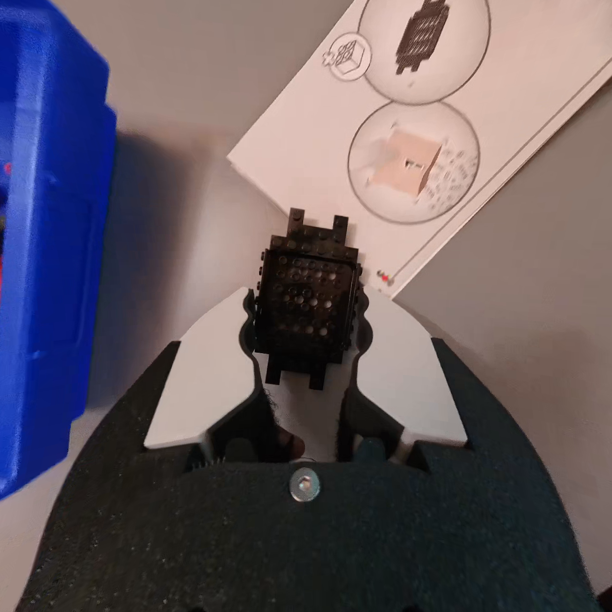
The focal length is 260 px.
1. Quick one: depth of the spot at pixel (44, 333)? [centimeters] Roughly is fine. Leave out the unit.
12
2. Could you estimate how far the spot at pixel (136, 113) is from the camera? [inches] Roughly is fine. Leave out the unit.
6
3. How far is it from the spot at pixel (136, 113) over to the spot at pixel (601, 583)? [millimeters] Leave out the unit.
372
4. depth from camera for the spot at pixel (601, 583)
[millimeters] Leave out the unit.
133
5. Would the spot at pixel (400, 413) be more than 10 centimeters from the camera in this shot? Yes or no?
no
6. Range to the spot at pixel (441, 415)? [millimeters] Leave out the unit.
66
